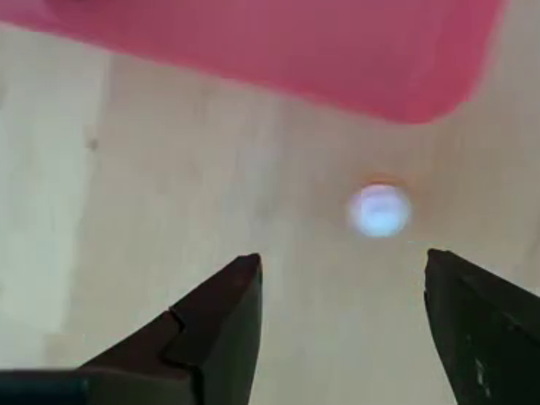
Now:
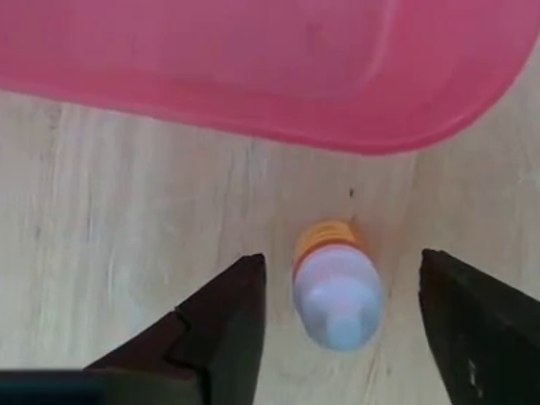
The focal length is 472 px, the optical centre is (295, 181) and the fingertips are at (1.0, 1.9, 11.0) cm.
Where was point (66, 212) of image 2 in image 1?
[213, 155]
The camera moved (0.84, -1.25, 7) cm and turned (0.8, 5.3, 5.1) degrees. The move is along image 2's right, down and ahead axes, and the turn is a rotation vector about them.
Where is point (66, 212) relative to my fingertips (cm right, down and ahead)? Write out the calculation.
In image 1: (213, 155)
Lens distortion: small
Without the rotation = (213, 155) rotated by (-0.8, -5.3, -5.1) degrees = (166, 171)
Parallax in x = 166 − 66 = 100 px
Pixels from centre = 166 − 295 = -129 px
Depth = (focal length × move right − pixels from centre × move ahead) ÷ parallax = (472 × 0.84 − (-129) × 7) ÷ 100 = (396.48 − (-903)) ÷ 100 = 1299.48 ÷ 100 = 13.0 cm
Right of the camera = (x − centre x) × depth ÷ focal length = (66 − 295) × 13.0 ÷ 472 = -6.3 cm
Down from the camera = (y − centre y) × depth ÷ focal length = (212 − 181) × 13.0 ÷ 472 = 0.9 cm
Offset = (right, down, depth) − fingertips = (-6.3, 0.9, 13.0) − (1.0, 1.9, 11.0) = (-7.3, -1.0, 2.0) cm
Is that point where the fingertips would close? no
